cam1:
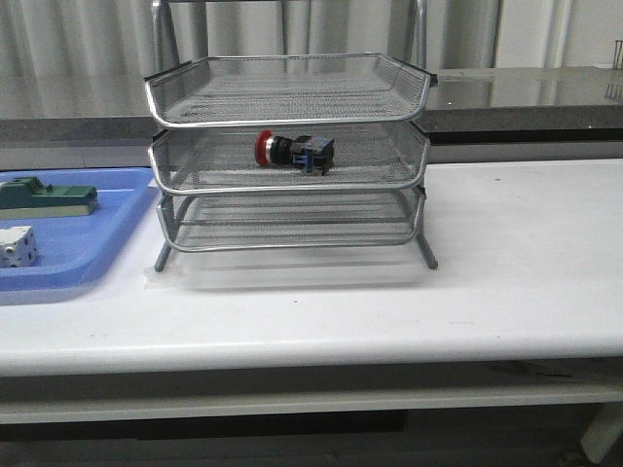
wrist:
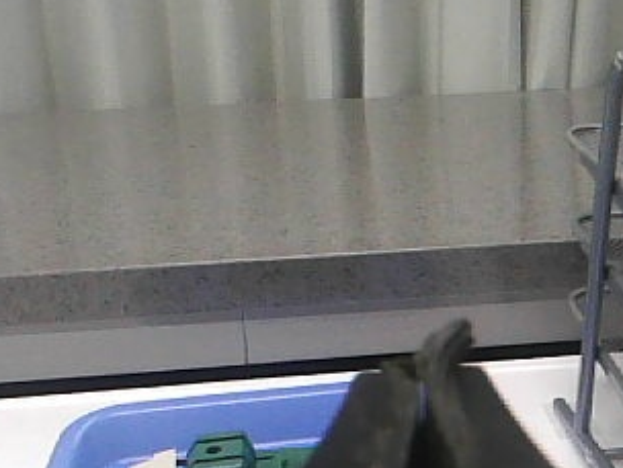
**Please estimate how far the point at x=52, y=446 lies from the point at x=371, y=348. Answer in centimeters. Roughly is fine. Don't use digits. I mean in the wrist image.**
twenty-four centimetres

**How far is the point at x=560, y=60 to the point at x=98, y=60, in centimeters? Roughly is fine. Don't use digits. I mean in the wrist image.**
sixty centimetres

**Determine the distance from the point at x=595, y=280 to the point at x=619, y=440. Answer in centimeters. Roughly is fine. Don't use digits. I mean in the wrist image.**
twelve centimetres

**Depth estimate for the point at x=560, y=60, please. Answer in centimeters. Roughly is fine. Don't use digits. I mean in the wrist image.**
one hundred thirty centimetres

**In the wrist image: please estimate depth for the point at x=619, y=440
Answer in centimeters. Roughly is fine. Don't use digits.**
sixty-three centimetres

